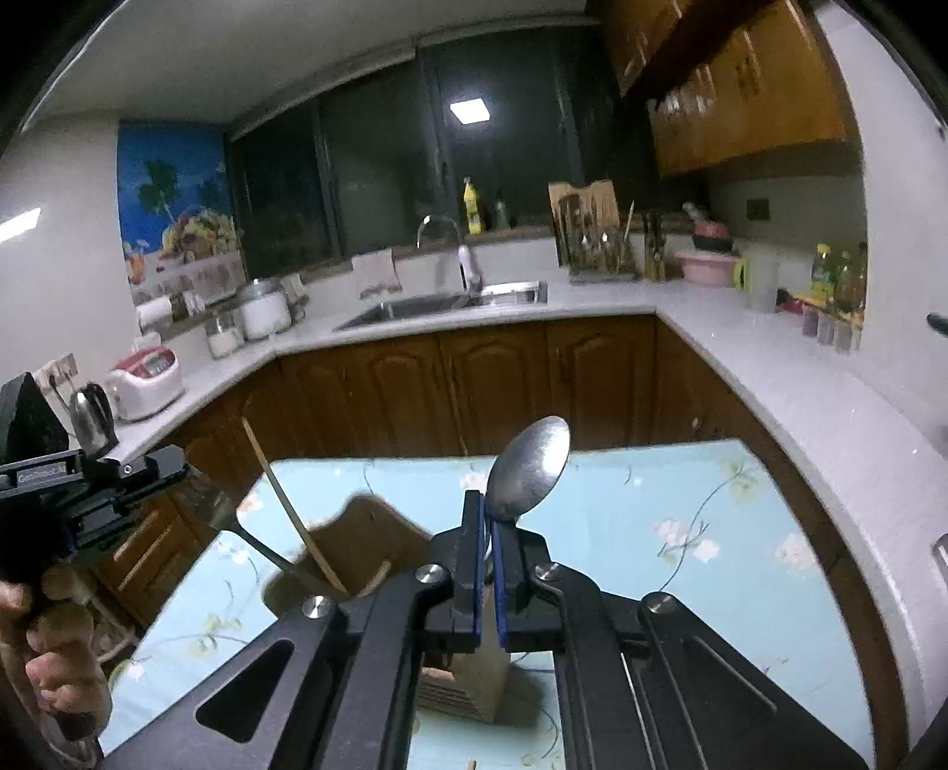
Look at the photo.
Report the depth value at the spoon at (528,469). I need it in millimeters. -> Maybe 106 mm.
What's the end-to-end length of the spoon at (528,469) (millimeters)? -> Maybe 37 mm.
